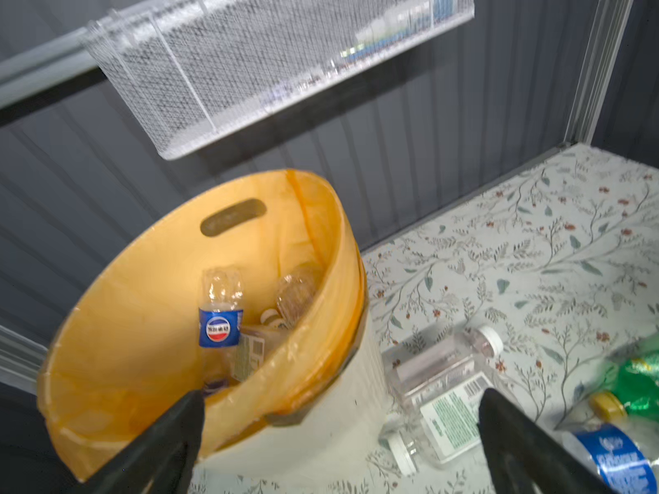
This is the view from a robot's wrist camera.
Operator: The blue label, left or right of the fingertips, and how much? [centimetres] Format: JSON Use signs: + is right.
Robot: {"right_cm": -14.3}
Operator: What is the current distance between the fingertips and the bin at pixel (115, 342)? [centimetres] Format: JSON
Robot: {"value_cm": 28.6}
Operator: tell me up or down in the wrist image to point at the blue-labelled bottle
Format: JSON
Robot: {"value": "down"}
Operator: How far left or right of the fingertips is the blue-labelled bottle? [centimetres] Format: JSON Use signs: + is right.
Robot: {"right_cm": 25.5}
